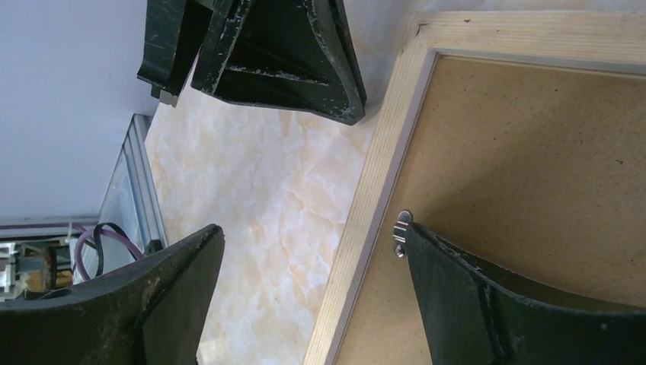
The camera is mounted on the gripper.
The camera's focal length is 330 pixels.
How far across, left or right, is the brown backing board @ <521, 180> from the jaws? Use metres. 0.077 metres right
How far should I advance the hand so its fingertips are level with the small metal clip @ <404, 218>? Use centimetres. 0.7 centimetres
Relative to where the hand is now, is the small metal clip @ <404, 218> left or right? right
